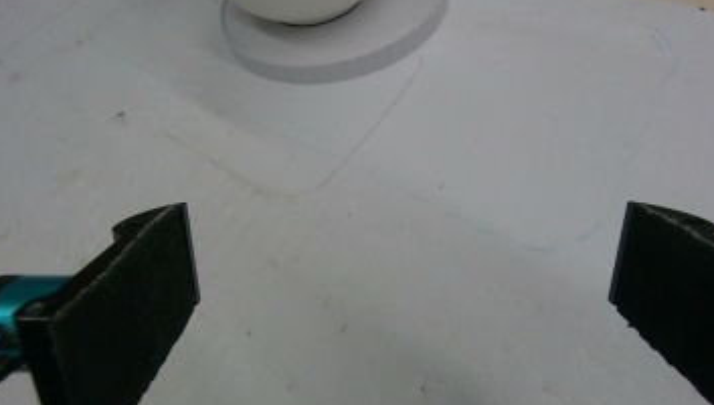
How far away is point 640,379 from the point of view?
16.9cm

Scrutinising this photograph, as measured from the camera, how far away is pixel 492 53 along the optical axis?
0.906 feet

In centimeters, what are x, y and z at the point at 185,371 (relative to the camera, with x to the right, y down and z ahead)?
(-7.8, 7.7, 19.9)

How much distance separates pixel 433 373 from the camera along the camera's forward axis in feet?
0.60

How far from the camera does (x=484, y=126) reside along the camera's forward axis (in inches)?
9.69

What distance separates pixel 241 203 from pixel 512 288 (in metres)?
0.15

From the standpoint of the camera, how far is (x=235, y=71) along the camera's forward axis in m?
0.31

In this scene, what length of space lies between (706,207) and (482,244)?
103 mm

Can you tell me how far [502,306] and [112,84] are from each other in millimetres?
309

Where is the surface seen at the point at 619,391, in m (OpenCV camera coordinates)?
(0.101, 0.072, 0.168)

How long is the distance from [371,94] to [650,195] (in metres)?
0.16

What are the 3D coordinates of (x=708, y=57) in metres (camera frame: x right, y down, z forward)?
(0.199, -0.082, 0.246)

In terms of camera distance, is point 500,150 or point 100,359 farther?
point 500,150

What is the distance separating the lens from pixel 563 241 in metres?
0.20

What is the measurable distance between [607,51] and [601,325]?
0.17 metres

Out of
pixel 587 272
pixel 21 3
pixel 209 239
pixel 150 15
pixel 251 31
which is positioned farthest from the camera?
pixel 21 3

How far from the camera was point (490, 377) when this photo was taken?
0.18 metres

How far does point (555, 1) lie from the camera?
29.3 centimetres

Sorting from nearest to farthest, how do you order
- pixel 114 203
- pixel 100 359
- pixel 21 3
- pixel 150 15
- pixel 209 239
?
pixel 100 359 → pixel 209 239 → pixel 114 203 → pixel 150 15 → pixel 21 3

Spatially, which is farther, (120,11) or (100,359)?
(120,11)

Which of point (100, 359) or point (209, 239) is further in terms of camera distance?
point (209, 239)

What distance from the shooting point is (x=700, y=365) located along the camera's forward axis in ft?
0.24

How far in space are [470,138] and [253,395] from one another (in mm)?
169
